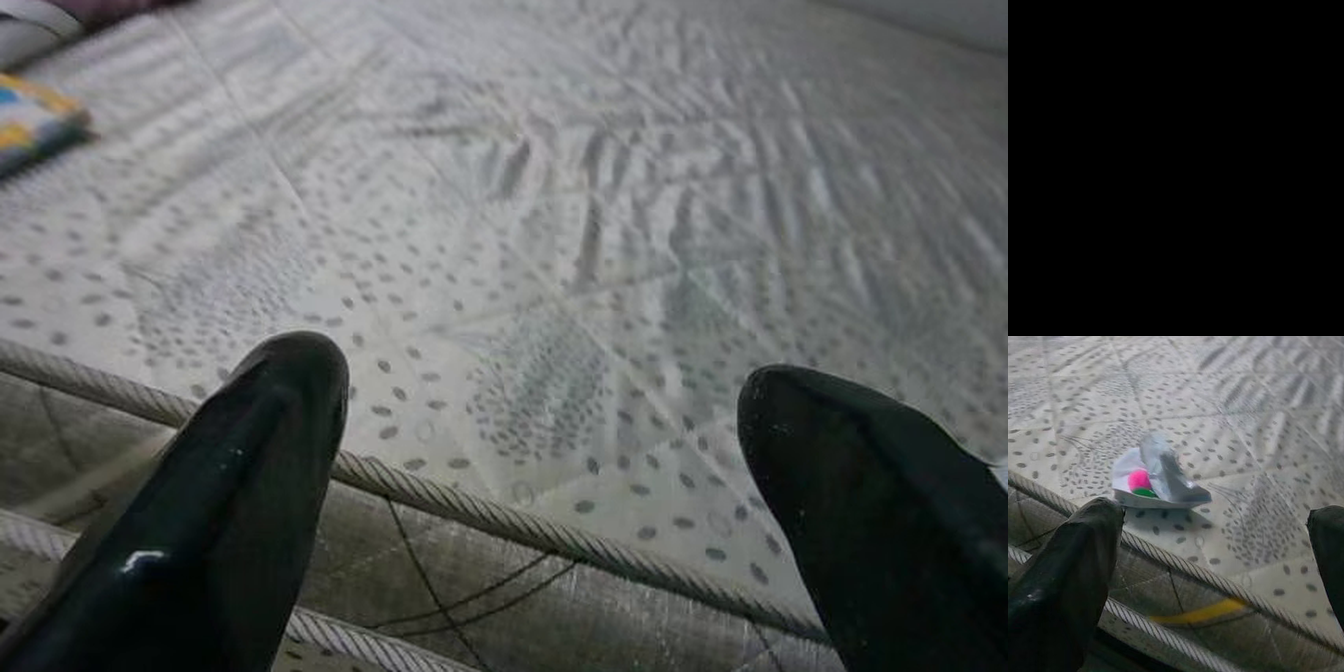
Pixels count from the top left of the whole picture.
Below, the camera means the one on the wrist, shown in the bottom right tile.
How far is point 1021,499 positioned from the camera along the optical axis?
0.822 feet

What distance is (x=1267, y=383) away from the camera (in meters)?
0.417

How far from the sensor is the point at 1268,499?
0.268m

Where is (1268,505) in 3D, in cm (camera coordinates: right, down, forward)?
(8.7, 0.2, 26.4)

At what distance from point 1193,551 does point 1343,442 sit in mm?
255

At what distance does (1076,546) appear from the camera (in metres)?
0.067

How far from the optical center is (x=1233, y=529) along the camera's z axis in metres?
0.242

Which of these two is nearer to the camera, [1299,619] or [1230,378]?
[1299,619]

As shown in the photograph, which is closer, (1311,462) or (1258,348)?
(1311,462)

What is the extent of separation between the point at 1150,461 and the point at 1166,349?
30.0 centimetres

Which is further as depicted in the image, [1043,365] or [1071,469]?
[1043,365]

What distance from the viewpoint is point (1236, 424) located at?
13.40 inches

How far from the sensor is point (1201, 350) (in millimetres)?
462

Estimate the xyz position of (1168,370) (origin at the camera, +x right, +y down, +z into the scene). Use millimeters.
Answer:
(-10, -191, 406)

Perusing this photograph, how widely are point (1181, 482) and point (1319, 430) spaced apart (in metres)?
0.245

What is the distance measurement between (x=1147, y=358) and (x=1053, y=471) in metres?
0.252

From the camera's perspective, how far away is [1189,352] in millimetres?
450

